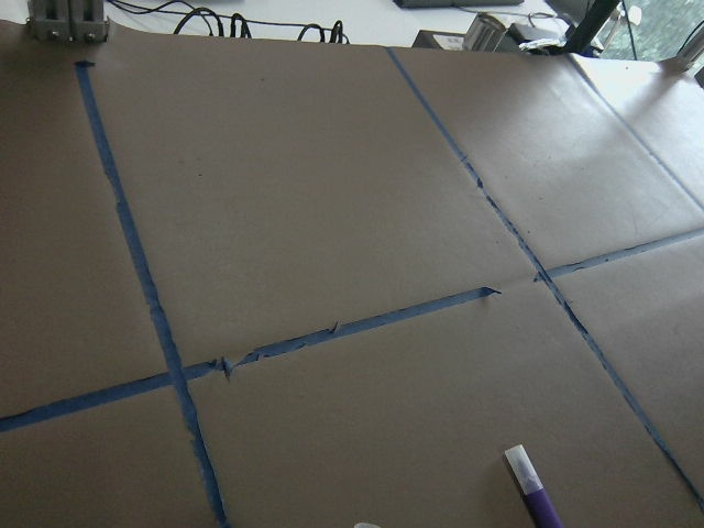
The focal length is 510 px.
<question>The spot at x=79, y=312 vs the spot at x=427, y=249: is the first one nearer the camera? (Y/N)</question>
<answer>Y.</answer>
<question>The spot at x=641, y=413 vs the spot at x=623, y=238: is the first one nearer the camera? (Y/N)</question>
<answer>Y.</answer>
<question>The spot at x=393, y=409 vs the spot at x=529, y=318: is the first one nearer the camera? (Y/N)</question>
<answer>Y.</answer>
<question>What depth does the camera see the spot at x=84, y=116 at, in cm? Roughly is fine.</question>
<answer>Roughly 47 centimeters.</answer>
